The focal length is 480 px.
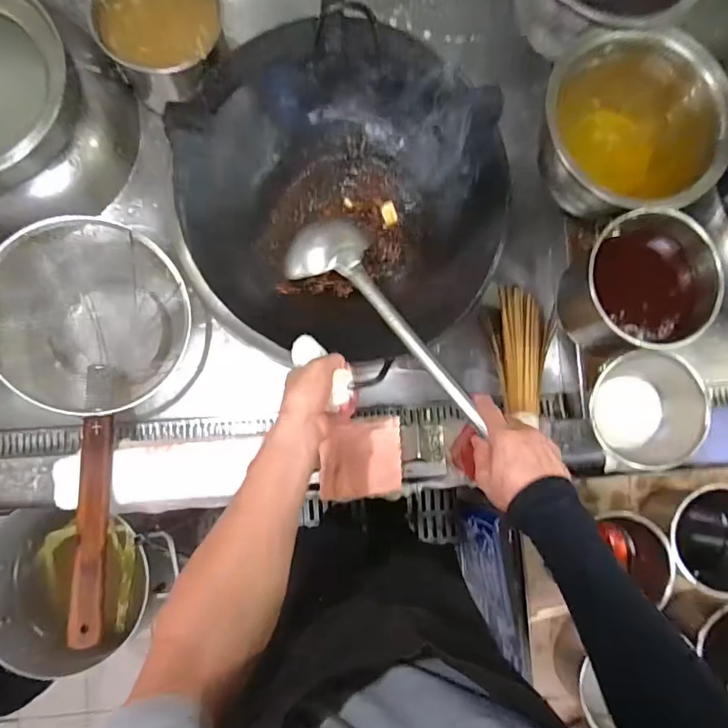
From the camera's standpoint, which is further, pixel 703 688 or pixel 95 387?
pixel 95 387

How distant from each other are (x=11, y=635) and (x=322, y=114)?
3.464ft

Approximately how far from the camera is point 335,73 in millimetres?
745

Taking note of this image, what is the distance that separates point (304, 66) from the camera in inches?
29.08

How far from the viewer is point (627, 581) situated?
0.428 m

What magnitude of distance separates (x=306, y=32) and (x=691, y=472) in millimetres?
878

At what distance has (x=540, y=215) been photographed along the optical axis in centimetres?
86.7

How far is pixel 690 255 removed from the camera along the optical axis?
2.314 feet

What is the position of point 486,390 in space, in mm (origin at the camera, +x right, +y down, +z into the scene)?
(210, 50, 820)

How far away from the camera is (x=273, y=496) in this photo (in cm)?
46.2

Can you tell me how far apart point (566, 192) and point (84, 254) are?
0.749m

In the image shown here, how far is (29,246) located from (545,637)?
0.984 m

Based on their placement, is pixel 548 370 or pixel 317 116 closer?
pixel 317 116

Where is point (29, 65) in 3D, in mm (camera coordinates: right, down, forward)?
(-523, -458, 814)

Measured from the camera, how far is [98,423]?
0.708m

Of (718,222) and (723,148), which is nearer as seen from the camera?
(723,148)

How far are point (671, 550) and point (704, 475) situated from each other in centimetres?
18.6

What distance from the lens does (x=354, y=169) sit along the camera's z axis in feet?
2.592

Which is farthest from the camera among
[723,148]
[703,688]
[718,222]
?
[718,222]

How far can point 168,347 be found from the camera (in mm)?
814

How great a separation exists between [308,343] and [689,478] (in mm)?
655

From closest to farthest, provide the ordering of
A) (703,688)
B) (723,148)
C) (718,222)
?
(703,688)
(723,148)
(718,222)

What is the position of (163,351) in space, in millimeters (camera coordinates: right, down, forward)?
(-334, -15, 810)
